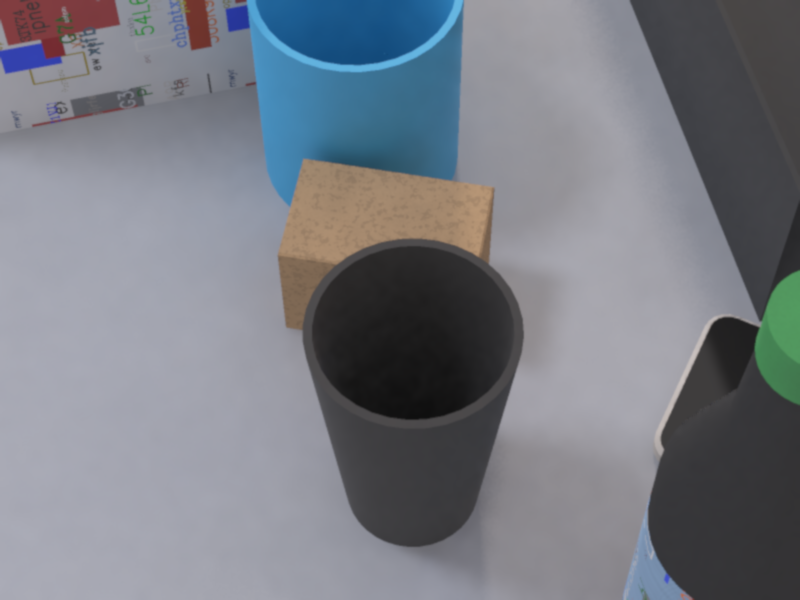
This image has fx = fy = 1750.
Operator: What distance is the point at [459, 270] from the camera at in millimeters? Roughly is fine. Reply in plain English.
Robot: 573 mm from the camera.
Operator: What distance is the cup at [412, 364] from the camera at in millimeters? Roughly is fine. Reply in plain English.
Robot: 623 mm from the camera.
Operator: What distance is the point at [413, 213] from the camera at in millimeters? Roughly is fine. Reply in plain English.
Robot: 648 mm from the camera.
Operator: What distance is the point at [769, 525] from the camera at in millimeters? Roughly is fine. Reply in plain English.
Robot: 464 mm from the camera.
